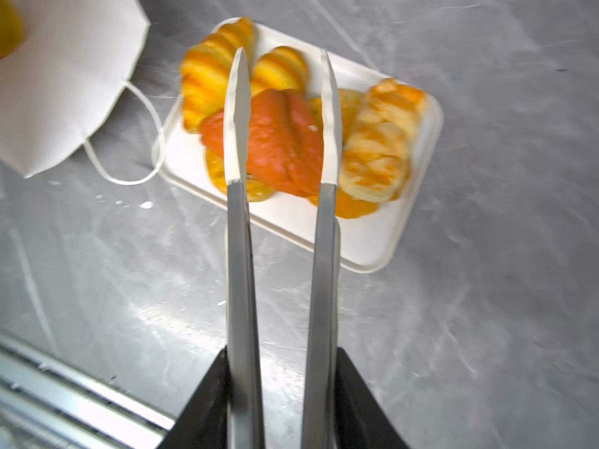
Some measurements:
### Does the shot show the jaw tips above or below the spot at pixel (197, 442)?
In the shot, the jaw tips are above the spot at pixel (197, 442).

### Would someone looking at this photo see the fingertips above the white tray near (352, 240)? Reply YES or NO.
NO.

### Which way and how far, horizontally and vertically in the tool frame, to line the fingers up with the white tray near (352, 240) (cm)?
You'd move 8.7 centimeters right and 6.7 centimeters down.

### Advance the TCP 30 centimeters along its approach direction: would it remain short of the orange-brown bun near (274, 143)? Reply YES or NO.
NO

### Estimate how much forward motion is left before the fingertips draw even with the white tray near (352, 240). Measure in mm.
Approx. 188 millimeters.

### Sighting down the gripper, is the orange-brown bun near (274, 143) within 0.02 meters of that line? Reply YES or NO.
NO

